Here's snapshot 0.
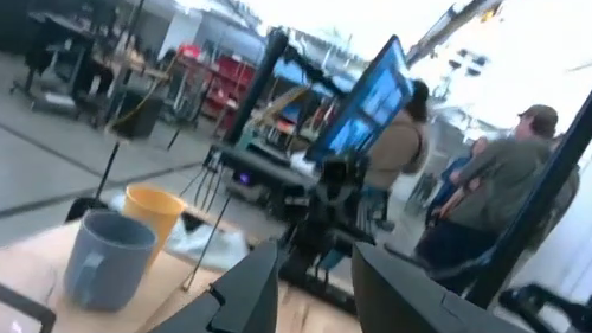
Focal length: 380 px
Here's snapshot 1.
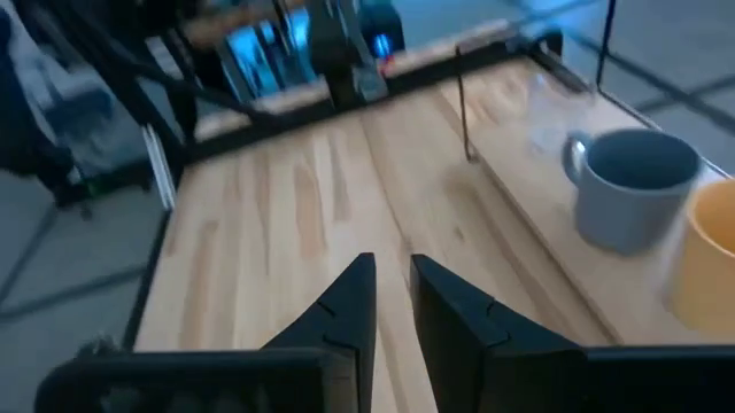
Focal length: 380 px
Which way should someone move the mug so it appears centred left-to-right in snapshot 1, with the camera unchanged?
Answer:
Left
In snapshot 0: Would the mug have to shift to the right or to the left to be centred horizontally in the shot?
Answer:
Right
